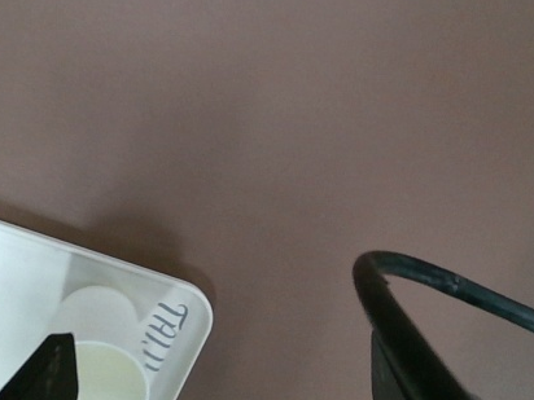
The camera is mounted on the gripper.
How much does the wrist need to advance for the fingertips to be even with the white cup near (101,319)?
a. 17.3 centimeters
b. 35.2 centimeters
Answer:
a. 17.3 centimeters
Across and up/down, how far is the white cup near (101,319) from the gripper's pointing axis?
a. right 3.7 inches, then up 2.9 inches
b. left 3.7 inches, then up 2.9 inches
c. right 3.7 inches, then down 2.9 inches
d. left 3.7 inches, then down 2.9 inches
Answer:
d. left 3.7 inches, then down 2.9 inches
